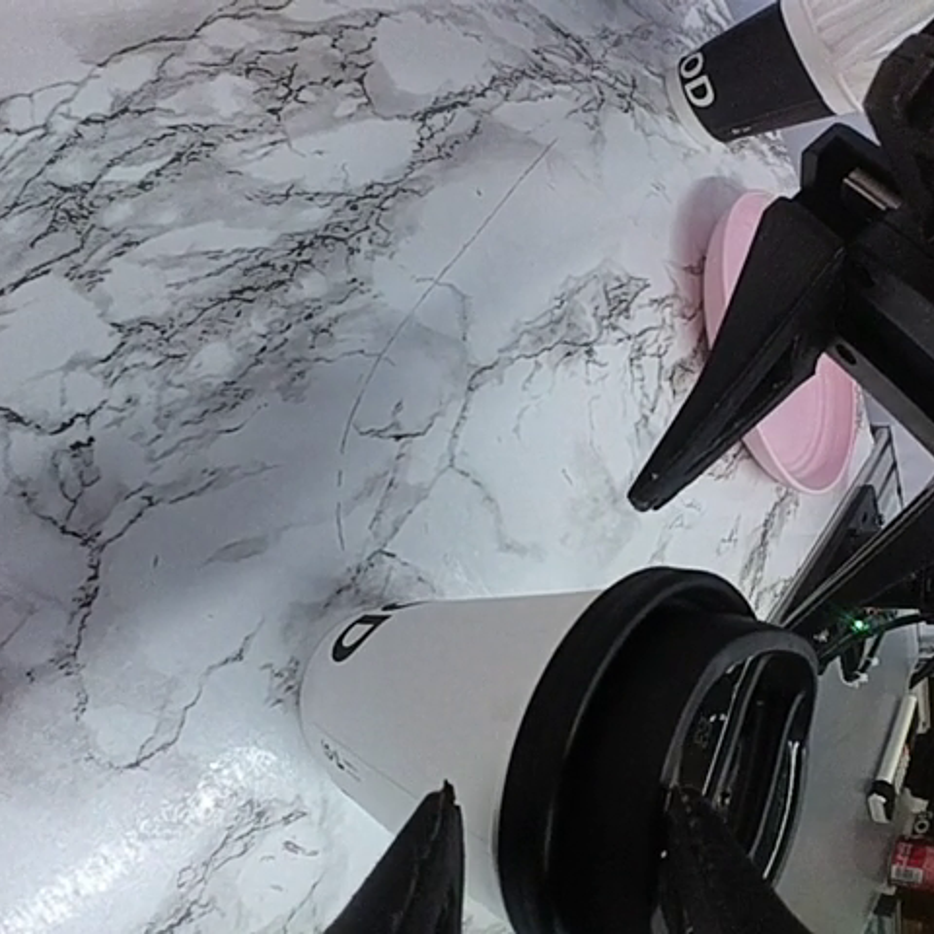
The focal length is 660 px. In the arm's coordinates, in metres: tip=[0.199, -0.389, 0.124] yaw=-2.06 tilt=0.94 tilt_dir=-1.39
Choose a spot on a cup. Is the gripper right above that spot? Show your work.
Cup: at (450, 703)
Where the gripper would land: (563, 821)
Offset right in the picture ≈ 0.007 m (measured parallel to the ground, though from here the point appears left of the landing spot)
Offset up in the picture ≈ 0.013 m
Picture right, in the arm's axes = (cos(yaw), sin(yaw)) = (cos(-2.06), sin(-2.06)) = (-0.470, -0.883)
Picture up, in the arm's axes = (-sin(yaw), cos(yaw)) = (0.883, -0.470)
Move = offset right × picture right + offset up × picture up = 0.007 × (-0.470, -0.883) + 0.013 × (0.883, -0.470) = (0.008, -0.012) m
Goal = tip + move = (0.199, -0.389) + (0.008, -0.012) = (0.207, -0.401) m
Length of the move = √(0.008² + (-0.012)²) = 0.014 m
Lined up (within 0.02 m)? 0.014 < 0.02, so yes
